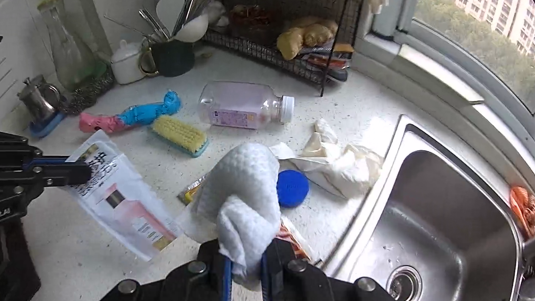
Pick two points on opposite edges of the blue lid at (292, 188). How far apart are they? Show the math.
Real size ~ 4.5 cm
Opposite edges: (292, 169), (292, 208)
Size in the image = 208 - 169 = 39 px
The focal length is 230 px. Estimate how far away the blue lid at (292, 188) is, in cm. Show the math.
Distance = focal length * real size / size in the image = 230 * 4.5 / 39 = 26.5 cm
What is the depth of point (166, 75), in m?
0.433
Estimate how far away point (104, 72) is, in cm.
42.4
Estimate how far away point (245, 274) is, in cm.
8.9
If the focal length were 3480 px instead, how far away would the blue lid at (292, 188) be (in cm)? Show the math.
Distance = focal length * real size / size in the image = 3480 * 4.5 / 39 = 401.5 cm
